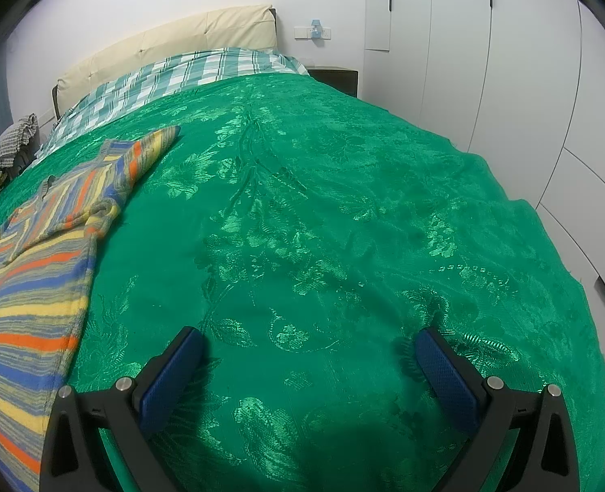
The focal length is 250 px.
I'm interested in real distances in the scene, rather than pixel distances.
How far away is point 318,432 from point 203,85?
99.7 centimetres

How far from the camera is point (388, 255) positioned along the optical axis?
12.3 cm

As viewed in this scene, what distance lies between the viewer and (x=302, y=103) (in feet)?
1.08

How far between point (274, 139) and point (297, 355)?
201mm

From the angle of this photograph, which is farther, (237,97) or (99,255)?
(237,97)

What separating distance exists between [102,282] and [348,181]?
176 millimetres

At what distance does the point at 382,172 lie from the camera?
177mm

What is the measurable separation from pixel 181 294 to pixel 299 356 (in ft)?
0.22

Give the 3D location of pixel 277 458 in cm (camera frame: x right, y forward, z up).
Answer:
(-1.0, 6.4, -7.5)

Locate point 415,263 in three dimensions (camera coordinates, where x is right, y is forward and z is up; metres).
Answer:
(0.057, 0.117, -0.009)

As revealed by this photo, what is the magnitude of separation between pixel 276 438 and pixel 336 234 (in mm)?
104

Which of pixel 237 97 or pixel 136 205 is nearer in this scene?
pixel 136 205

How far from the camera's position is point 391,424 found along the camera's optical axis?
71 millimetres

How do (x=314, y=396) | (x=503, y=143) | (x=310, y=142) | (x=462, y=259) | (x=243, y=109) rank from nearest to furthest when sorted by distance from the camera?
(x=314, y=396), (x=462, y=259), (x=310, y=142), (x=243, y=109), (x=503, y=143)

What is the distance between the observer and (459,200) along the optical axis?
14.5 centimetres

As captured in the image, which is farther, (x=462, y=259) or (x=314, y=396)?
(x=462, y=259)

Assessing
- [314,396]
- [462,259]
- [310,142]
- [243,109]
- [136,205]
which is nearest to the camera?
[314,396]

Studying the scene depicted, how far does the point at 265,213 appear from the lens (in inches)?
5.91

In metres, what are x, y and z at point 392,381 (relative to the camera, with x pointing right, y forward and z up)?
(0.036, 0.084, -0.054)

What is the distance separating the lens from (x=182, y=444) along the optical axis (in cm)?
6.4

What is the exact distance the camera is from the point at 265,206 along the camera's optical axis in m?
0.15

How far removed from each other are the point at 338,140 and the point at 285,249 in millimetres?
143

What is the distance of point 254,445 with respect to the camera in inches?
2.65
